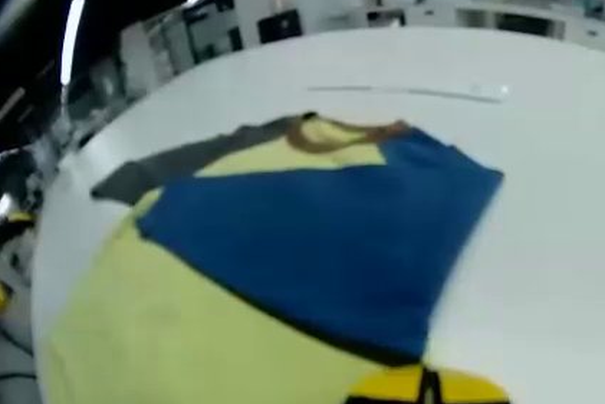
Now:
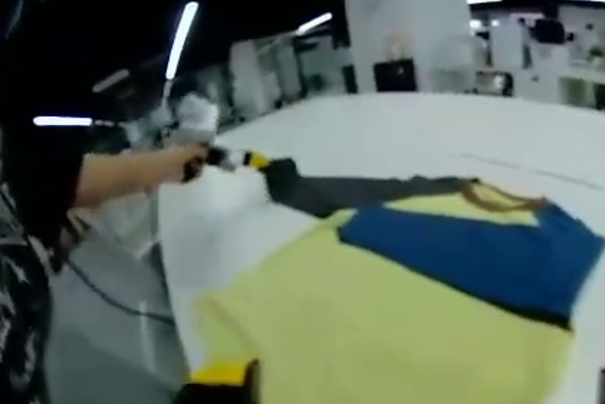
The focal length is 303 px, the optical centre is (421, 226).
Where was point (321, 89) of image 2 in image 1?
[210, 59]
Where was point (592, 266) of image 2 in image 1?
[474, 222]
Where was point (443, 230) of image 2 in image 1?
[247, 196]
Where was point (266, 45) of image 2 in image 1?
[156, 25]
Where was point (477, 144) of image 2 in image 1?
[334, 75]
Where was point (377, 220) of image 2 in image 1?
[180, 198]
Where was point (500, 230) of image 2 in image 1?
[326, 181]
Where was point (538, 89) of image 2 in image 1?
[432, 21]
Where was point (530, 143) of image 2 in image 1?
[403, 63]
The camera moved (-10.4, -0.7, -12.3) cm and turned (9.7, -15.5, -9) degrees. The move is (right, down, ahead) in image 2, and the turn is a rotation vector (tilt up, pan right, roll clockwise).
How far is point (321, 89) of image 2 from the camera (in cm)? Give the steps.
In image 1: (210, 59)
Lens distortion: too large to triangulate
Depth ≈ 489.6 cm
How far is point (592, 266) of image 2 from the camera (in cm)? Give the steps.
In image 1: (474, 222)
Lens distortion: too large to triangulate
Depth ≈ 28.8 cm
